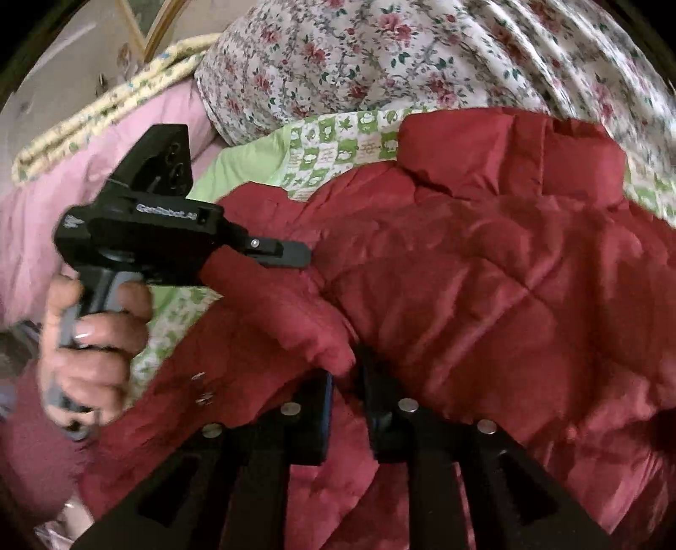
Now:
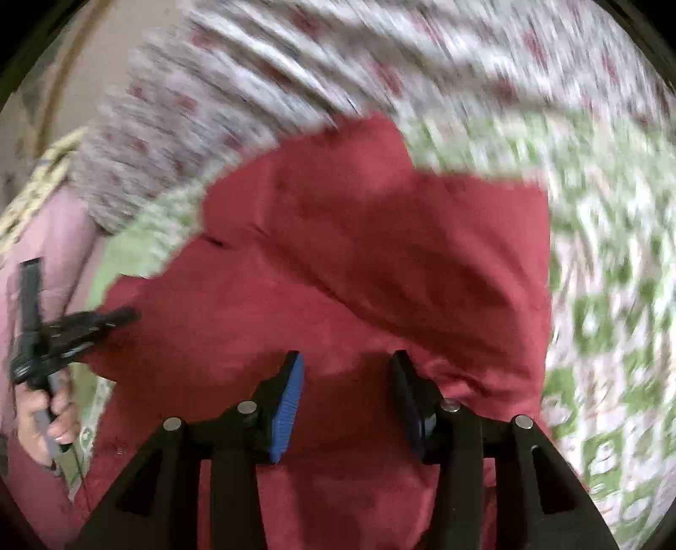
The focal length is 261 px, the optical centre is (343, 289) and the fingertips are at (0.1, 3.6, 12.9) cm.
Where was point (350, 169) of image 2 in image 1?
[595, 169]
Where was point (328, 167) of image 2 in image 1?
[575, 157]
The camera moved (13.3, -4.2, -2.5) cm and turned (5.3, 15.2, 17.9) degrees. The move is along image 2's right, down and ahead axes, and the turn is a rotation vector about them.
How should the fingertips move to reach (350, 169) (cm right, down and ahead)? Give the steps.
Match in image 1: (595, 169)
Lens distortion: too large to triangulate
Depth by eye ≈ 21.1 cm
Right of the camera ≈ 0.6 cm
Down from the camera ≈ -10.5 cm
From the fingertips = (right, down, depth) - fingertips = (0.6, -10.5, 21.1) - (0.1, 3.6, 12.9) = (0.5, -14.1, 8.2) cm
Between the fingers? no
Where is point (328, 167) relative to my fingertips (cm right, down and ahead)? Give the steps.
Match in image 1: (575, 157)
Lens distortion: too large to triangulate
Depth by eye ≈ 21.8 cm
Right of the camera ≈ -1.3 cm
Down from the camera ≈ -11.0 cm
From the fingertips = (right, down, depth) - fingertips = (-1.3, -11.0, 21.8) - (0.1, 3.6, 12.9) = (-1.4, -14.6, 8.9) cm
Between the fingers? no
